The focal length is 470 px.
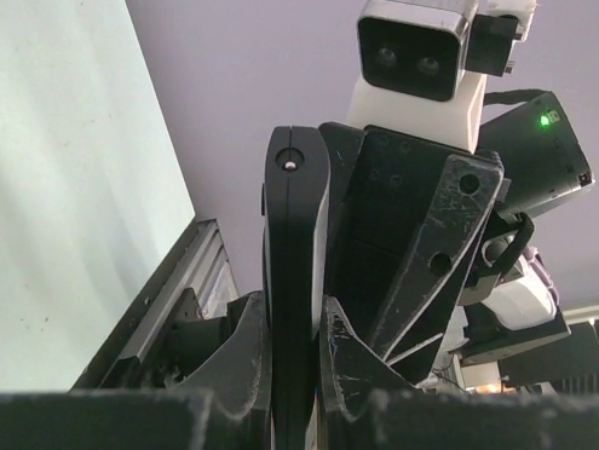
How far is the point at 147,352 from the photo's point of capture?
46.7 centimetres

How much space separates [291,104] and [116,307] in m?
0.42

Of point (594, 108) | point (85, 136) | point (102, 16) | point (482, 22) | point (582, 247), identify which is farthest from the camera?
point (582, 247)

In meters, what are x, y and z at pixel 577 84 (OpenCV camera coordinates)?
(0.405, -0.205, 0.680)

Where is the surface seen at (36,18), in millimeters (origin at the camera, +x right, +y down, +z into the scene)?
(-229, -180, 413)

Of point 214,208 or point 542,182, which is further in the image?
point 214,208

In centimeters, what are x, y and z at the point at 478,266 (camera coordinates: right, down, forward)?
(11.6, 2.7, 30.4)

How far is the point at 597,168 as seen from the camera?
727 millimetres

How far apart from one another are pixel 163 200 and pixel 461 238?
49.5cm

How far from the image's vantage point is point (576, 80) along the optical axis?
679 mm

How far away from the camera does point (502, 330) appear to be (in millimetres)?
511

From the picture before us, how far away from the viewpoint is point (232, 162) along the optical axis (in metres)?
0.77

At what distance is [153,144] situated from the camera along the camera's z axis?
61.5cm

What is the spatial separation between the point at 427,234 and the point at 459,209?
15 mm

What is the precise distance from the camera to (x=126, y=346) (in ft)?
1.49

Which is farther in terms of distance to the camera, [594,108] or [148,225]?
[594,108]

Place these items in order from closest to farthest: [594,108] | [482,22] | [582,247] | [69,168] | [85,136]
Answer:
[482,22], [69,168], [85,136], [594,108], [582,247]

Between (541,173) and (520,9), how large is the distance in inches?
3.71

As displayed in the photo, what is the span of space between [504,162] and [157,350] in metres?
0.39

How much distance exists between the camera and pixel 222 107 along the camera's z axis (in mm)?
732

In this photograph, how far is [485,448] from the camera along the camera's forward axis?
0.123 feet

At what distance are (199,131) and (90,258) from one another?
1.230 feet

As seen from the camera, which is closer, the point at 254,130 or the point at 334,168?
the point at 334,168
